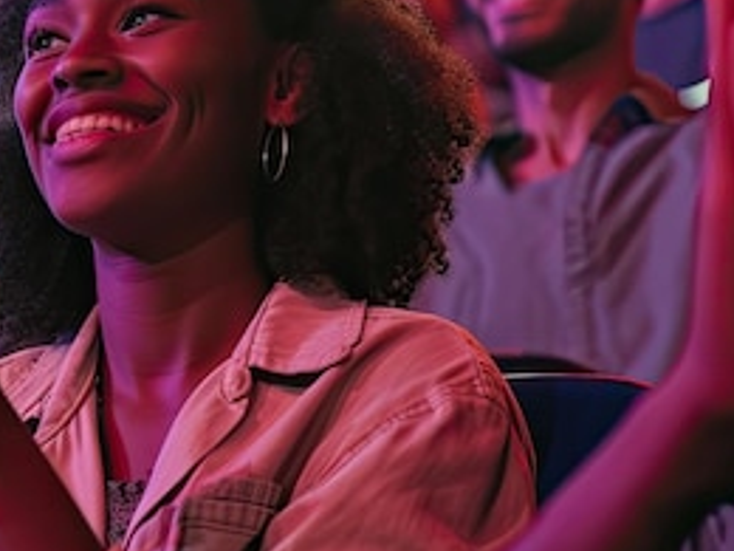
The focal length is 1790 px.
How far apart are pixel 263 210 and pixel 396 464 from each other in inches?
12.8

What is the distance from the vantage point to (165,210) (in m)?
1.25

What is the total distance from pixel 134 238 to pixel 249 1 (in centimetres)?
21

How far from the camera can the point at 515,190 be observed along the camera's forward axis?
2.24 m

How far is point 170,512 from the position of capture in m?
1.12

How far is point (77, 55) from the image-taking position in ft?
4.09

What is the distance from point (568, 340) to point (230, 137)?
91cm

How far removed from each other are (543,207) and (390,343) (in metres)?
1.02

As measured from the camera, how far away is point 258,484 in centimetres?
112

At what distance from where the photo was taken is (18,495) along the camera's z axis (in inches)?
38.3

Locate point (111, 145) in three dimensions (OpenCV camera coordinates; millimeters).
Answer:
(-176, -89, 1219)

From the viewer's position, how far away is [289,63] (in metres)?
1.35

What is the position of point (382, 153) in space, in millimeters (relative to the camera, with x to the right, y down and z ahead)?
(12, -92, 1359)

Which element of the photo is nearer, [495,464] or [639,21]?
[495,464]

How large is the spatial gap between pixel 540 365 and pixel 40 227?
1.51 feet

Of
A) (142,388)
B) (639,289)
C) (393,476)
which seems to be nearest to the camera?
(393,476)

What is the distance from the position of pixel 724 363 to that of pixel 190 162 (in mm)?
488

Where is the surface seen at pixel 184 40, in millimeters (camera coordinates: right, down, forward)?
(-129, -166, 1259)

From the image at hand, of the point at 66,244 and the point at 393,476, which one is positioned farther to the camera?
the point at 66,244

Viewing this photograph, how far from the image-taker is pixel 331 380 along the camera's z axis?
3.85 feet

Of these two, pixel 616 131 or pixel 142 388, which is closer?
pixel 142 388

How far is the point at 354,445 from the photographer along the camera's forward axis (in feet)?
3.69

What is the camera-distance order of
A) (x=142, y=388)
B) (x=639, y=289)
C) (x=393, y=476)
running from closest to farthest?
(x=393, y=476) → (x=142, y=388) → (x=639, y=289)
